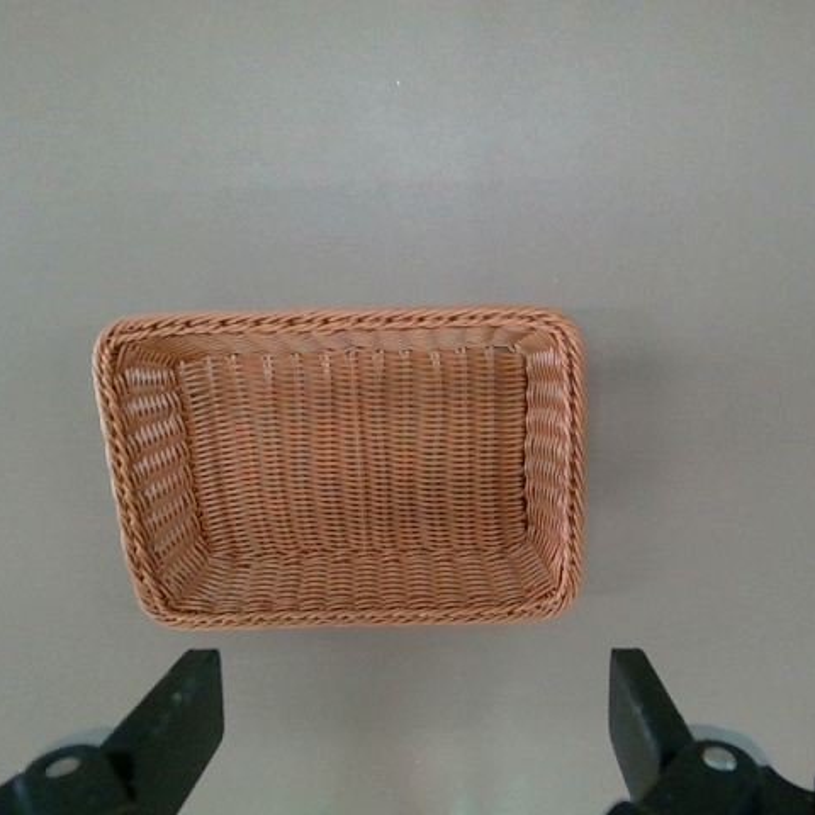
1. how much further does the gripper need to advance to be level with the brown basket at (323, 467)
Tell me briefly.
The brown basket is 14.6 inches ahead.
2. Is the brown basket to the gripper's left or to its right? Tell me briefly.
The brown basket? left.
